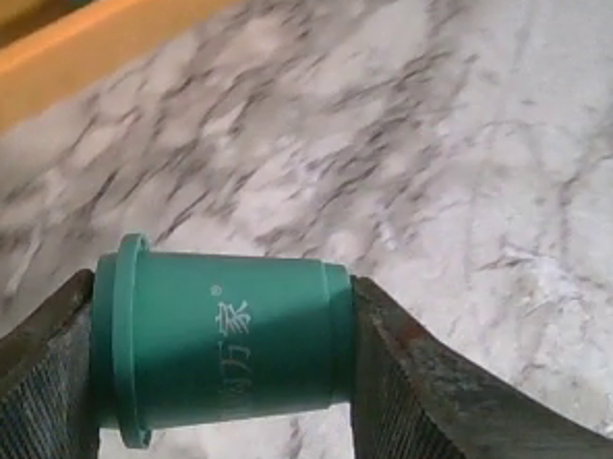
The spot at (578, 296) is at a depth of 0.315 meters.
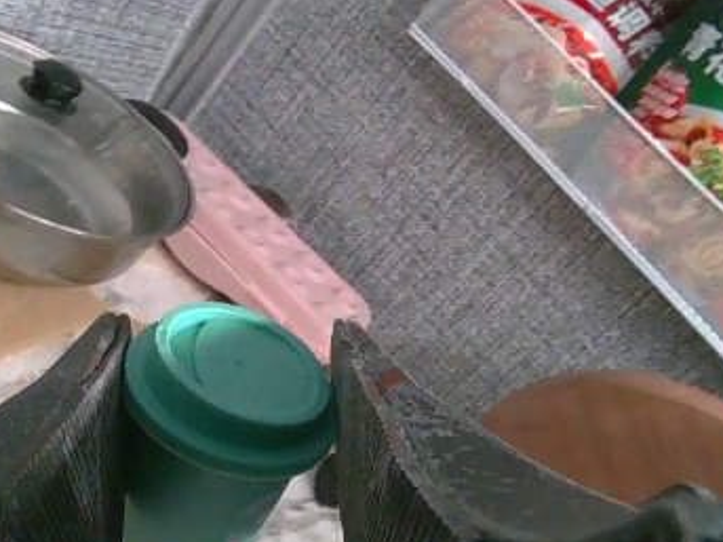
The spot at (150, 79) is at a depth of 0.869 meters.
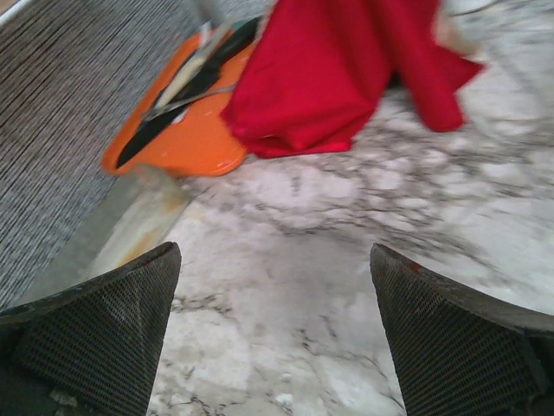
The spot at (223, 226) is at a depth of 0.323 meters.
